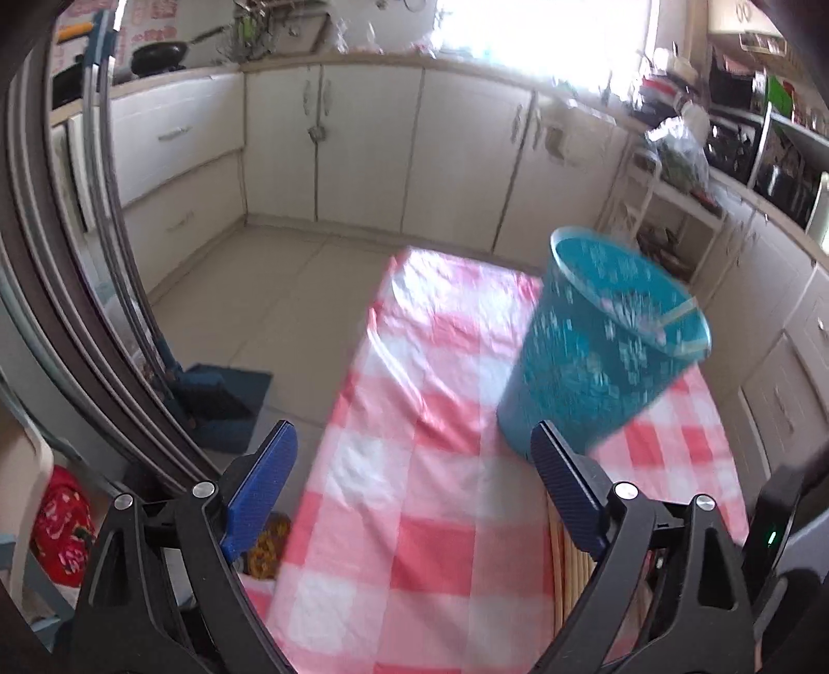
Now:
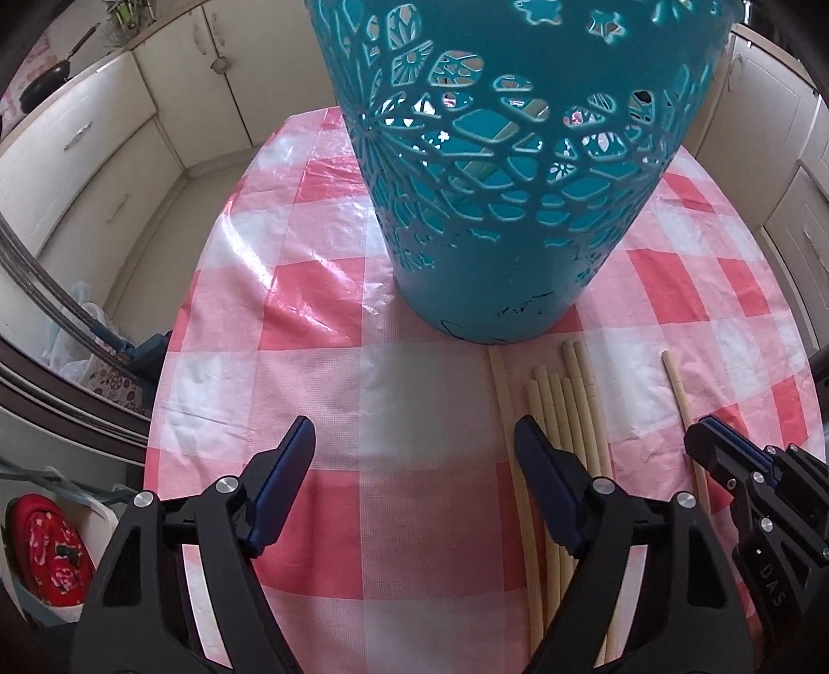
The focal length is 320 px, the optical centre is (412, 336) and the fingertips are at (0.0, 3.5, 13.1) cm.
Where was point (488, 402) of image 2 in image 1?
[543, 498]
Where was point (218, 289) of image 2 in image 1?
[378, 393]
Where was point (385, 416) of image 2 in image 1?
[491, 496]
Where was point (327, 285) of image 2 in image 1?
[457, 415]
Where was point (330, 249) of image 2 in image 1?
[457, 390]
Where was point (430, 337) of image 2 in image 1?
[515, 458]
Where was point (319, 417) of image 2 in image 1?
[453, 492]
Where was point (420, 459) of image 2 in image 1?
[509, 521]
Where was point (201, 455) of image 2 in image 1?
[368, 505]
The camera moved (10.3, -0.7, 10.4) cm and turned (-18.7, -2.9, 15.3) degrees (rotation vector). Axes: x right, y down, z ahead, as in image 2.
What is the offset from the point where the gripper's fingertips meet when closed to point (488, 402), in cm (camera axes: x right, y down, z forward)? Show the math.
Match in image 1: (543, 498)
Lens distortion: too large to triangulate
Depth by eye ≈ 13.2 cm
Right of the camera ≈ 3.3 cm
Down from the camera ≈ 2.8 cm
From the fingertips = (right, down, depth) - fingertips = (3.3, 2.8, 13.2) - (0.0, 3.5, 13.1) = (3.3, -0.7, 0.1) cm
Is that point where the fingertips would close? maybe
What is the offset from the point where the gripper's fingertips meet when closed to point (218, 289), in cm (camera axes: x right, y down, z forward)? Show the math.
Match in image 1: (378, 393)
Lens distortion: too large to triangulate
Depth by eye ≈ 16.6 cm
Right of the camera ≈ -11.7 cm
Down from the camera ≈ -2.9 cm
From the fingertips = (right, down, depth) - fingertips = (-11.7, -2.9, 16.6) - (0.0, 3.5, 13.1) = (-11.7, -6.4, 3.5) cm
Is that point where the fingertips would close? no
